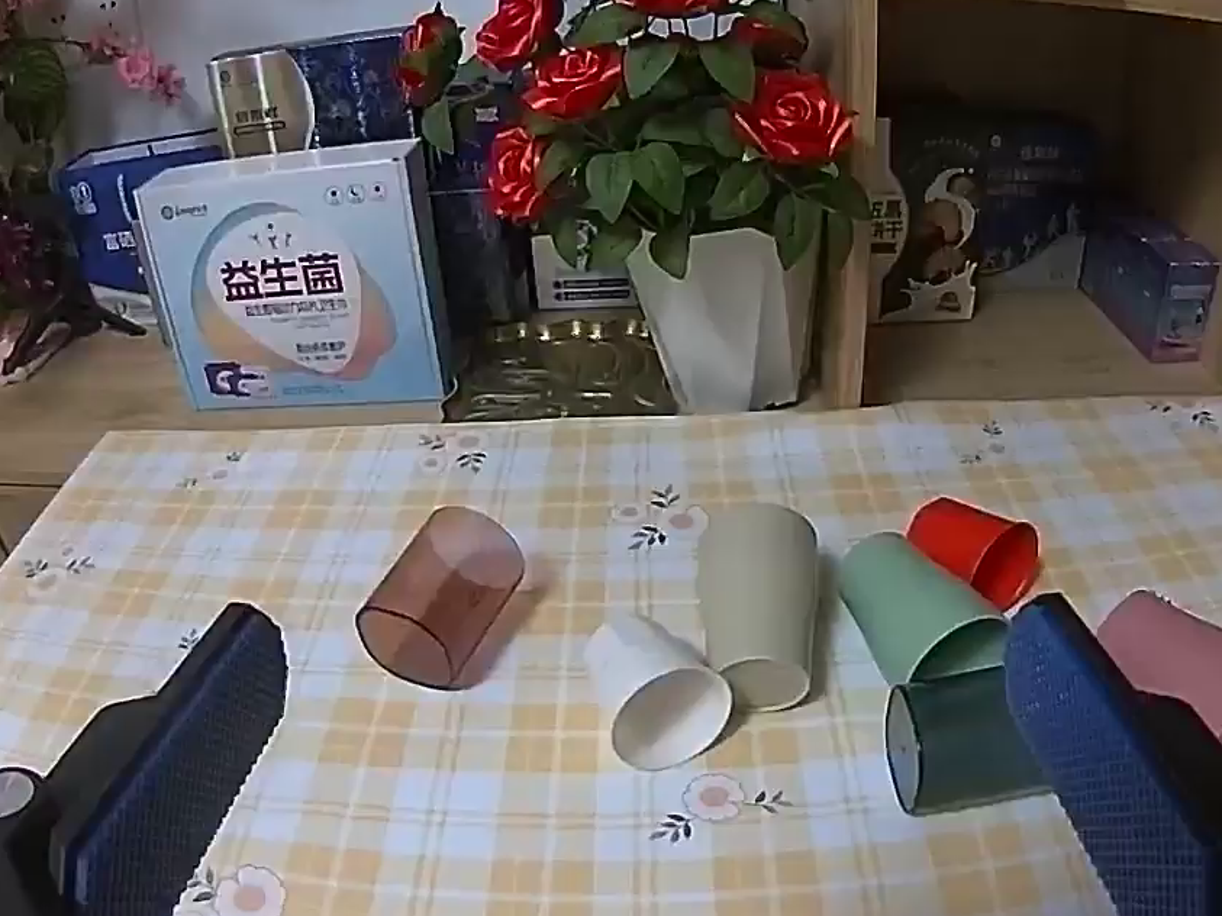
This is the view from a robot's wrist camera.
If the pink cup near column 1180, row 657 and the green cup near column 922, row 625 exchange spots in this image, where does the green cup near column 922, row 625 sit relative to the pink cup near column 1180, row 657, right or left? -> right
The arm sets a ruler down so it separates the green cup near column 922, row 625 from the pink cup near column 1180, row 657. Which side of the ruler is the green cup near column 922, row 625 on in the image, right or left? -> left
In a left-to-right mirrored copy of this picture, which half holds the light-blue box near column 294, row 271: left or right? -> right
On the horizontal interval spanning the centers of the small red cup near column 995, row 552 and the beige cup near column 754, row 573, which end, right or left, is the small red cup near column 995, row 552 at? -> right
